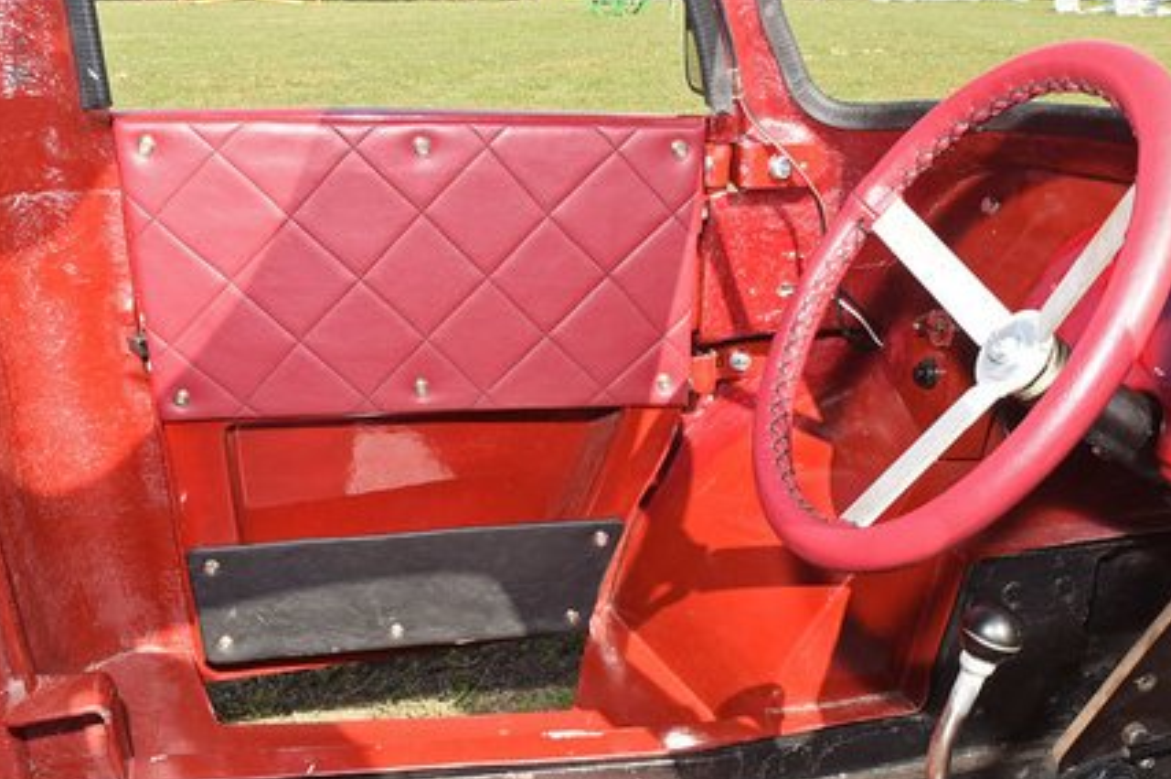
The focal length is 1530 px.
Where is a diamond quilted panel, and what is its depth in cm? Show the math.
Pixel: (412, 261)
Edges: (130, 256), (695, 261)
Size in the image = sqrt((695 - 130)**2 + (261 - 256)**2) = 565 px
Actual size ~ 47.8 cm
Distance = focal length * actual size / size in the image = 1530 * 47.8 / 565 = 129.4 cm
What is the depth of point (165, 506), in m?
1.324
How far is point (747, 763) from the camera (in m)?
1.137
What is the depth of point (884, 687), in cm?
116.5
